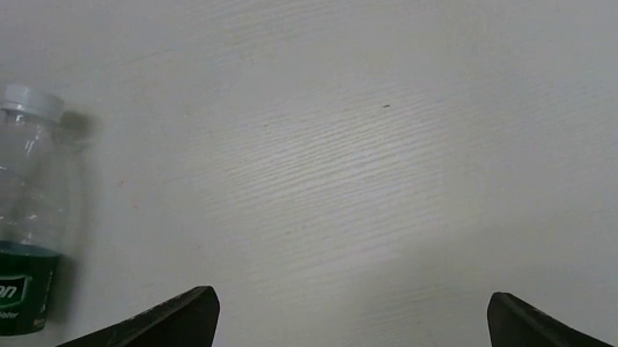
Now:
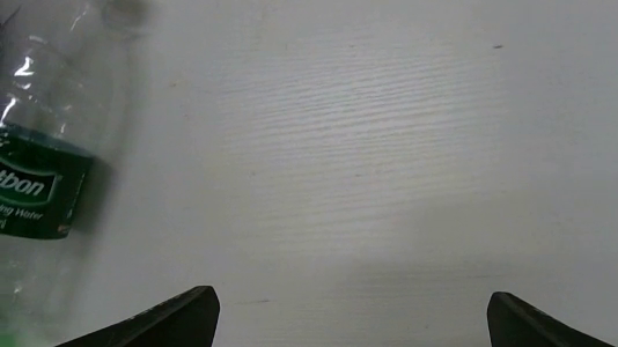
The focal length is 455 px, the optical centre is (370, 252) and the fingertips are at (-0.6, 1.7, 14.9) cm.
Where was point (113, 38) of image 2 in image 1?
[65, 152]
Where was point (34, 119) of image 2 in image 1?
[2, 233]
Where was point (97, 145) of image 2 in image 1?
[60, 245]
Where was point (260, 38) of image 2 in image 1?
[190, 131]
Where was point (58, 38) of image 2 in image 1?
[16, 163]
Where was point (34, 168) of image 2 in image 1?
[6, 274]
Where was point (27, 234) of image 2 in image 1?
[5, 332]
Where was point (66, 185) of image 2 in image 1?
[36, 284]
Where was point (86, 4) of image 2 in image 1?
[37, 130]
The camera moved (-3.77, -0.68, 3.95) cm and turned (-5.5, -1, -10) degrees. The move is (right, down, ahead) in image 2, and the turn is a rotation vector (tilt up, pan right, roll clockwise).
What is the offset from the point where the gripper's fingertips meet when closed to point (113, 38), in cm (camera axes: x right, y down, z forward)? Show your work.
In image 1: (65, 152)
Lens distortion: small, but the parallax is too slight for a reliable depth
Depth by eye ≈ 29.2 cm
Right of the camera ≈ -16.7 cm
Down from the camera ≈ -13.9 cm
From the fingertips = (right, down, depth) - fingertips = (-16.7, -13.9, 29.2) - (-0.6, 1.7, 14.9) = (-16.1, -15.6, 14.3) cm
If I closed now, would that point be between the fingertips? no
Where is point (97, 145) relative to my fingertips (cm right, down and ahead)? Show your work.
In image 1: (60, 245)
Lens distortion: small
With the camera's turn undone = (60, 245) rotated by (5.5, 1, 10) degrees = (78, 148)
Disparity in x = 78 - 97 = -19 px
Pixels from centre = 78 - 370 = -292 px
Depth = (focal length * move right - pixels from centre * move ahead) / disparity = (455 * (-3.77) - (-292) * 3.95) / (-19) = (-1715.35 - (-1153.4)) / (-19) = -561.95 / (-19) = 29.6 cm
Right of the camera ≈ -18.1 cm
Down from the camera ≈ -7.0 cm
From the fingertips = (right, down, depth) - fingertips = (-18.1, -7.0, 29.6) - (-0.6, 1.7, 14.9) = (-17.5, -8.7, 14.7) cm
If I closed now, would that point be between the fingertips? no
